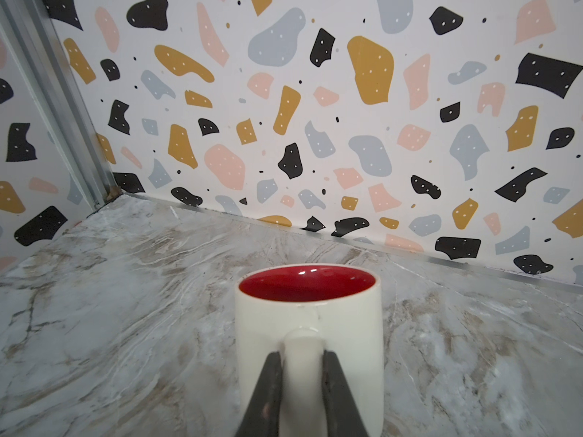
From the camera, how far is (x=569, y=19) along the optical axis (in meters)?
0.196

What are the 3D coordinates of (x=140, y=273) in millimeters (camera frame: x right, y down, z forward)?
(-154, 54, 262)

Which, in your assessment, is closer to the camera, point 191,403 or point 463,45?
point 191,403

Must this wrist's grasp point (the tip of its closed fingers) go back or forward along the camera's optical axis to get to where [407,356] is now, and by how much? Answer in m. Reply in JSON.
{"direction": "forward", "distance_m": 0.113}

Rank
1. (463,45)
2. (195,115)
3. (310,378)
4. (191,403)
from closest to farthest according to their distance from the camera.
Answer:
(310,378), (191,403), (463,45), (195,115)

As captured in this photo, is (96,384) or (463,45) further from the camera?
(463,45)

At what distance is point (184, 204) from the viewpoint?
1.269ft

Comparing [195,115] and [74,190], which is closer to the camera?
[195,115]

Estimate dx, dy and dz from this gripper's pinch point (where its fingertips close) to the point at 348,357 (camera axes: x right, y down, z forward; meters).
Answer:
(0.018, 0.002, 0.008)

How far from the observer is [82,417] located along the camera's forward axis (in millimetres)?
167

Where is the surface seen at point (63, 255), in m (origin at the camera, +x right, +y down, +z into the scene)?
(-0.240, 0.038, 0.275)

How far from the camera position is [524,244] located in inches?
11.80

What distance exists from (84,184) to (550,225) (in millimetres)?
619

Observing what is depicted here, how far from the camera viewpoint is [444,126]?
0.840 feet

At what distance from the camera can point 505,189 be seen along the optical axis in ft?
0.894

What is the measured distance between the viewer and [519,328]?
0.765 feet

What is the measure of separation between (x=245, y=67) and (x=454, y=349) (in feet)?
1.104

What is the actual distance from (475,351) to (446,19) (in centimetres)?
28.3

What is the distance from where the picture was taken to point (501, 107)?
236 millimetres

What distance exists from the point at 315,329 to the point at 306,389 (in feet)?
0.085

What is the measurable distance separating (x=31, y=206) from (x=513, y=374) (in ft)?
1.818

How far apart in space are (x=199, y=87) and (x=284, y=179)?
13.7cm

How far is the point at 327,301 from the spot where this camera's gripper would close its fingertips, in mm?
24

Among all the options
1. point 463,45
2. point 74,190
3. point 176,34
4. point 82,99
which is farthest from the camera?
point 74,190

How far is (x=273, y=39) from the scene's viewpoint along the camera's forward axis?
25.3 cm

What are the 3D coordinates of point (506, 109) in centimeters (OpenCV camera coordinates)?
(21.6, -10.2, 23.6)

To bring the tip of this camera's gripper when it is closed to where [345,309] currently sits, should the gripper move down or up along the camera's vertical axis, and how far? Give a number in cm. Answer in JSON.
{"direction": "up", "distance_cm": 1.7}
